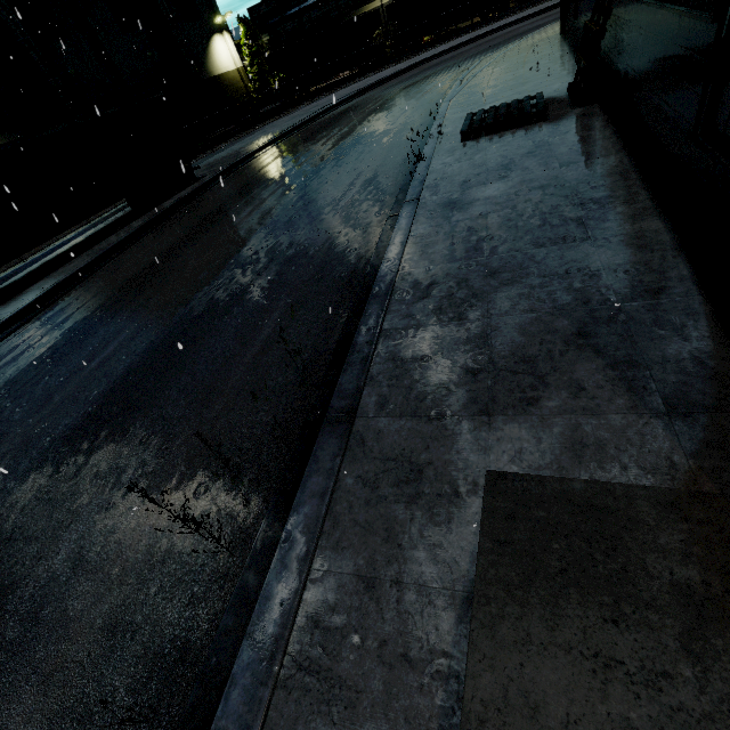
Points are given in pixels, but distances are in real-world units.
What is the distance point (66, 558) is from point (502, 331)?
201 inches

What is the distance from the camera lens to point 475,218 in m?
5.97

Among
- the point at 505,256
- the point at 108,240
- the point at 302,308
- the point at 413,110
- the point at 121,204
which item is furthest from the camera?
the point at 121,204

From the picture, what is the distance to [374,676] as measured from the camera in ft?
6.90

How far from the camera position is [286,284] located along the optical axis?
6.98m

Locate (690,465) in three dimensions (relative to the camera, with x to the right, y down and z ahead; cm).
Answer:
(214, 66, 239)

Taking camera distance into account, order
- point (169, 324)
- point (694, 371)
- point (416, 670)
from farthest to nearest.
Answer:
point (169, 324), point (694, 371), point (416, 670)

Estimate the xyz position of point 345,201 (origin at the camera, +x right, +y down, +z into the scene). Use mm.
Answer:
(-526, -4316, 9625)

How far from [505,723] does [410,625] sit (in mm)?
675

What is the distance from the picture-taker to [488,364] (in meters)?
3.58

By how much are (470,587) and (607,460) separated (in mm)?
1313

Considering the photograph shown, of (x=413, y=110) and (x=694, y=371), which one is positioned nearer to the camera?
(x=694, y=371)

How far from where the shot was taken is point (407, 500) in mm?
2818

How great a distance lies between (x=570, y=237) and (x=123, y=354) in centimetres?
773

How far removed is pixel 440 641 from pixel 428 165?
9183 millimetres

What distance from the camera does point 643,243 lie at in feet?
13.8

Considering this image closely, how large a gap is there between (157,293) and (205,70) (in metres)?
51.7

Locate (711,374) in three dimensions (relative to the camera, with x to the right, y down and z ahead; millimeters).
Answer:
(2660, 74, 2805)

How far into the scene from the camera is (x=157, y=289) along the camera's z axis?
29.8 ft

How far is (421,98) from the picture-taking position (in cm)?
1758

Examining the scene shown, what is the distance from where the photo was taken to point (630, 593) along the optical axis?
1.94 meters

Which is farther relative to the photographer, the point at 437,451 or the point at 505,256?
the point at 505,256
